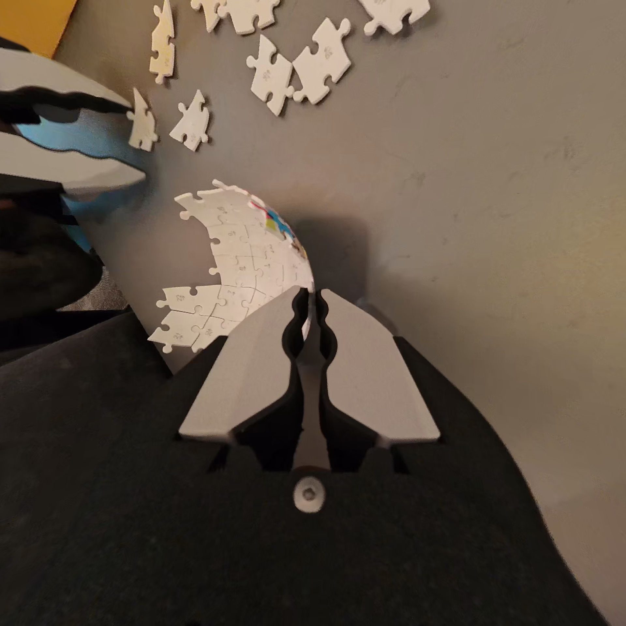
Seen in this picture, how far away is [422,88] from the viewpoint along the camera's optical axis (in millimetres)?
130

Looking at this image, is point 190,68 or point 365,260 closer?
point 365,260

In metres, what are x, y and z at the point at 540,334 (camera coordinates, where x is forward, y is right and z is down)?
(0.130, 0.112, 0.011)

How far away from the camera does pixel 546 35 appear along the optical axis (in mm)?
107

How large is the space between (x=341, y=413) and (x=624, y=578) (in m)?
0.20

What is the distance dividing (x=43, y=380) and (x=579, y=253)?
358mm

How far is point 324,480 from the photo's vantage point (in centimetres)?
5.1

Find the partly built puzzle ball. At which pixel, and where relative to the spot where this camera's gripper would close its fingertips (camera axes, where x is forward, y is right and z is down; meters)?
(244, 267), offset (0.048, -0.050, -0.022)

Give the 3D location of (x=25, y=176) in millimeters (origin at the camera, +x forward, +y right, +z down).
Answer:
(173, -190, -90)

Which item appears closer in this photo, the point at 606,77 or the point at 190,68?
the point at 606,77

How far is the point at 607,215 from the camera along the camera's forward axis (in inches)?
4.36

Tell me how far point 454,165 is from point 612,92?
5.6 centimetres

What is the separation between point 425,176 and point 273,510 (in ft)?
0.51

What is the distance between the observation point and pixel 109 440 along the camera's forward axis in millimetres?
216

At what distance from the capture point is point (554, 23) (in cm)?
10.6

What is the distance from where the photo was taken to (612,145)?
106 millimetres

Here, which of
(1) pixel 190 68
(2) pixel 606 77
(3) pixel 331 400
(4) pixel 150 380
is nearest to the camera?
(3) pixel 331 400

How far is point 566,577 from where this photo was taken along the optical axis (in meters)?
0.04
